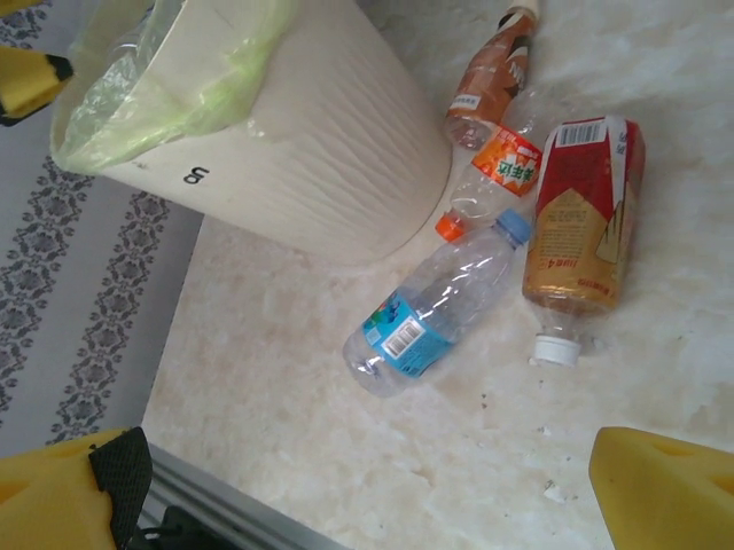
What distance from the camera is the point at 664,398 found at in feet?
1.00

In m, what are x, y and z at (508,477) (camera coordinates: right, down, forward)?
(0.111, 0.155, 0.351)

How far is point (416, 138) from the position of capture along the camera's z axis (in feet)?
1.39

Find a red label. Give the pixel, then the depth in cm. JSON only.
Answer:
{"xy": [579, 235], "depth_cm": 31.0}

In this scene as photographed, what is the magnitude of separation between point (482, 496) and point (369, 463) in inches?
4.62

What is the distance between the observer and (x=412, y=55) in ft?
1.90

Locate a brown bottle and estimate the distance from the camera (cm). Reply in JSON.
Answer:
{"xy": [492, 84], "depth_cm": 41.5}

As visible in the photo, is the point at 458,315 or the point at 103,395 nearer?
the point at 458,315

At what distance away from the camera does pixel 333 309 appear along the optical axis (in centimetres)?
53.0

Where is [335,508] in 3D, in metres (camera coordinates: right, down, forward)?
(-0.032, 0.226, 0.444)

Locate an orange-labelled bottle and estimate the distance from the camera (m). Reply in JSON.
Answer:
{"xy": [501, 171], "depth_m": 0.383}

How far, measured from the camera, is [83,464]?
74 millimetres

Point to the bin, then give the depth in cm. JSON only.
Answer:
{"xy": [315, 150], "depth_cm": 35.3}

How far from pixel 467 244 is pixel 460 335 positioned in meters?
0.08

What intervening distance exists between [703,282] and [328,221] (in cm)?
29.7

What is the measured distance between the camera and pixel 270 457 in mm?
521

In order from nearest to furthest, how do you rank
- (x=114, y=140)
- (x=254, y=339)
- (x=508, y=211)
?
(x=114, y=140) < (x=508, y=211) < (x=254, y=339)

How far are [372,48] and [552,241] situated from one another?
0.20m

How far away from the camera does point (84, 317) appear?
0.72 meters

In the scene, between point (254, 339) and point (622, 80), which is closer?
point (622, 80)

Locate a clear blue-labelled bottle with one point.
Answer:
[442,307]

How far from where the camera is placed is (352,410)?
468mm
